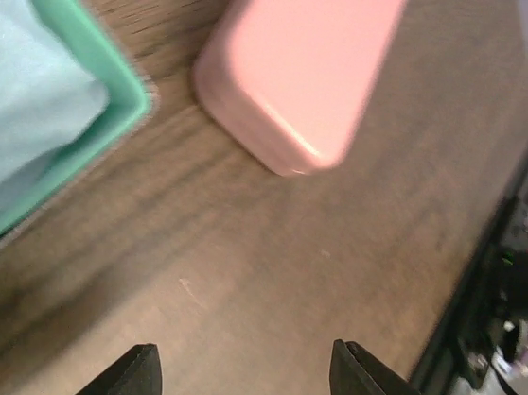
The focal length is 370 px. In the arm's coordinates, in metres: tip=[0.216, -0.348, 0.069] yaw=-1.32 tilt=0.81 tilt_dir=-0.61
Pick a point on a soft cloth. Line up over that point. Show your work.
Soft cloth: at (16, 99)
Where the gripper would land: (154, 330)
Error right in the image ≈ -0.047 m
Error up in the image ≈ 0.073 m
Image right, in the arm's axes = (cos(yaw), sin(yaw)) = (cos(-1.32), sin(-1.32)) = (0.248, -0.969)
Image up, in the arm's axes = (-sin(yaw), cos(yaw)) = (0.969, 0.248)
Move = error right * image right + error up * image up = -0.047 * (0.248, -0.969) + 0.073 * (0.969, 0.248) = (0.059, 0.064) m
New position = tip + move = (0.216, -0.348) + (0.059, 0.064) = (0.275, -0.284) m
Length of the move = sqrt(0.059^2 + 0.064^2) = 0.087 m
Lined up before the move (within 0.02 m)? 0.087 >= 0.02, so no
